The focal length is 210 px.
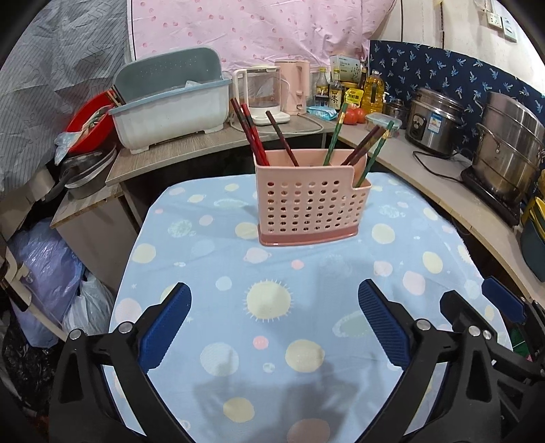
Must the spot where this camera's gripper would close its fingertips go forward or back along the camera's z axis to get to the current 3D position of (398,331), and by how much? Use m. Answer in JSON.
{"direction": "back", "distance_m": 0.064}

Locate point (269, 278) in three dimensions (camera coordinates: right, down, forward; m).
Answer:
(-0.005, 0.086, 0.307)

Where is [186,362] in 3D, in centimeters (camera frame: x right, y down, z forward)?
(-10.9, 17.8, 20.4)

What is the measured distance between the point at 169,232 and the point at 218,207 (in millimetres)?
119

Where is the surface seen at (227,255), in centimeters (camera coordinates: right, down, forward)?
(-7.6, 5.7, 34.0)

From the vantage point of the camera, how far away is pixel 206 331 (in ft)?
0.788

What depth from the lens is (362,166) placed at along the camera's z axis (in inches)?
13.01

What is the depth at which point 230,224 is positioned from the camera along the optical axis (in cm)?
39.8

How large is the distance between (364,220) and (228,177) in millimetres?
355

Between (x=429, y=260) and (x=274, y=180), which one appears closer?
(x=274, y=180)

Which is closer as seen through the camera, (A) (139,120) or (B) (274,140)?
(A) (139,120)

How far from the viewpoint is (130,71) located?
0.458m

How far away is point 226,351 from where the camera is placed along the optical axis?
221 mm

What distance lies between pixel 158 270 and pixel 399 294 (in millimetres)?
397

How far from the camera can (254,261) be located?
0.332 m

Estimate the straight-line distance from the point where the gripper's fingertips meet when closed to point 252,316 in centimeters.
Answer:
16.2

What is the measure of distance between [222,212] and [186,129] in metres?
0.369

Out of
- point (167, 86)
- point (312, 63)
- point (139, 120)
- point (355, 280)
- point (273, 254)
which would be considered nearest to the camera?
point (355, 280)

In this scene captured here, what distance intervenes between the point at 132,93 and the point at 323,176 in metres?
0.790

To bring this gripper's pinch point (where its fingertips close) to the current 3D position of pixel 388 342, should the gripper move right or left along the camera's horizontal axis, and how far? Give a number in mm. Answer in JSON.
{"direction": "right", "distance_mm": 52}

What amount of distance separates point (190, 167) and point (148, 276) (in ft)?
1.662

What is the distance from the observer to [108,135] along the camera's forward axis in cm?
55.7

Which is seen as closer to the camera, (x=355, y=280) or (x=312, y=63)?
(x=355, y=280)

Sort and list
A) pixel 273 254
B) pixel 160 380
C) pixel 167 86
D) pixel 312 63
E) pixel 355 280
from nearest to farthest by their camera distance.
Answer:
pixel 160 380 < pixel 355 280 < pixel 273 254 < pixel 167 86 < pixel 312 63

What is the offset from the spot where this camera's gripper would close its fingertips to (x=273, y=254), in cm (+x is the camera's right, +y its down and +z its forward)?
(0.2, 1.9, 21.4)

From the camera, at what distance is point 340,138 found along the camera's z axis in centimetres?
71.0

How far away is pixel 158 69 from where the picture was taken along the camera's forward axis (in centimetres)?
52.7
